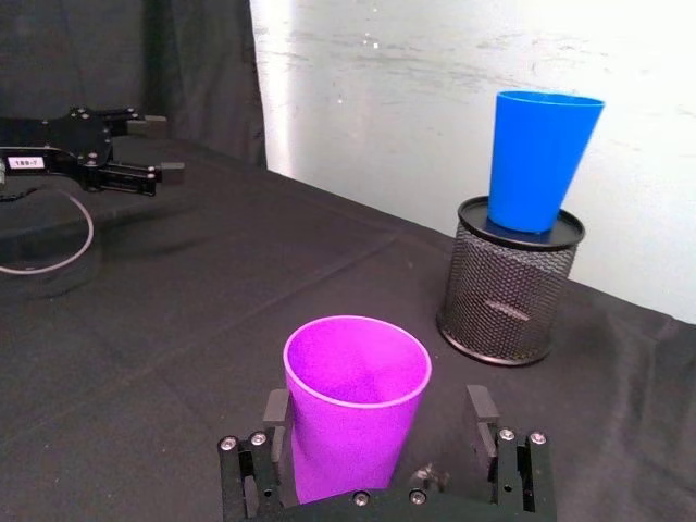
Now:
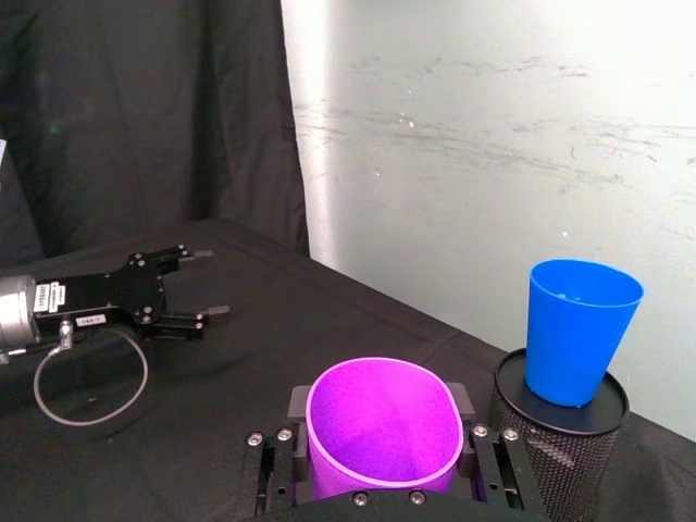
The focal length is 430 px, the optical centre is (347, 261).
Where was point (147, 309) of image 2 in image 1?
[92, 154]
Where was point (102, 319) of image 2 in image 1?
[40, 163]
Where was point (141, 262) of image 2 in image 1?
[85, 115]
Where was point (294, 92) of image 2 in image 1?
[254, 15]
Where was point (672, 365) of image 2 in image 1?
[614, 279]
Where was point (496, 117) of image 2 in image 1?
[461, 35]
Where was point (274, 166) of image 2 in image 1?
[232, 89]
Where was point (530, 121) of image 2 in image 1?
[494, 37]
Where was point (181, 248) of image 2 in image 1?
[130, 111]
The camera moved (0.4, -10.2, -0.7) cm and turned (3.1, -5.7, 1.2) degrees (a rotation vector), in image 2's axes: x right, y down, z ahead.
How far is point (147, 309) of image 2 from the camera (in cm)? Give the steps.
Match in image 1: (92, 154)
Lens distortion: small
Without the rotation = (92, 154) rotated by (-3.1, 5.7, -1.2) degrees = (147, 188)
Disparity in y = 188 - 309 = -121 px
Pixels from centre = 188 - 261 = -73 px
Depth = (focal length * move down - pixels from centre * move ahead) / disparity = (430 * (-10.2) - (-73) * (-0.7)) / (-121) = (-4386 - 51.1) / (-121) = -4437.1 / (-121) = 36.7 cm
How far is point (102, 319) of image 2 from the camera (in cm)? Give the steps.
Match in image 1: (40, 163)
Lens distortion: small
Without the rotation = (40, 163) rotated by (-3.1, 5.7, -1.2) degrees = (102, 198)
Disparity in y = 198 - 319 = -121 px
Pixels from centre = 198 - 261 = -63 px
Depth = (focal length * move down - pixels from centre * move ahead) / disparity = (430 * (-10.2) - (-63) * (-0.7)) / (-121) = (-4386 - 44.1) / (-121) = -4430.1 / (-121) = 36.6 cm
